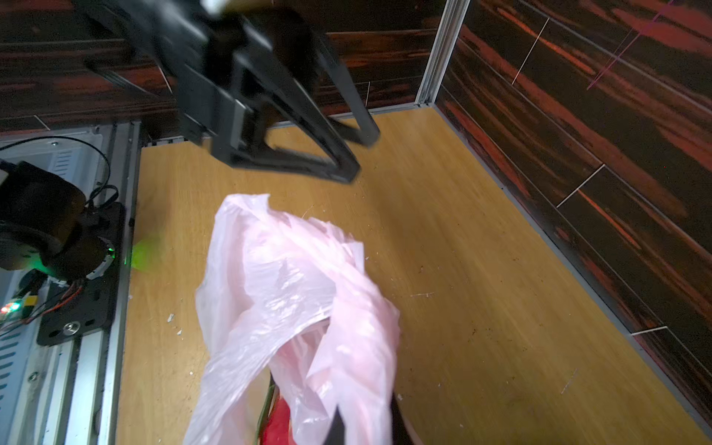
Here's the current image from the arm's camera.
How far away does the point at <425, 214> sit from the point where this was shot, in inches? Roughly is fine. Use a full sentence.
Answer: Along the camera's viewing axis, the point at <425, 214> is 20 in out.
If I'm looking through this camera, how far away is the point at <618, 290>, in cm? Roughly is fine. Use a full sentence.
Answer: Along the camera's viewing axis, the point at <618, 290> is 43 cm out.
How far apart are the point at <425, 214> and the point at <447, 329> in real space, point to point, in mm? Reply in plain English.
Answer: Straight-line distance, the point at <425, 214> to the point at <447, 329>: 204 mm.
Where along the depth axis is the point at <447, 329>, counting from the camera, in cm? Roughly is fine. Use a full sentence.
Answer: The point at <447, 329> is at a depth of 38 cm.
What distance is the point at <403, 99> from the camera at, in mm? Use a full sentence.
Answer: The depth of the point at <403, 99> is 763 mm.
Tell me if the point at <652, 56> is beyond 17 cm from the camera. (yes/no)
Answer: yes
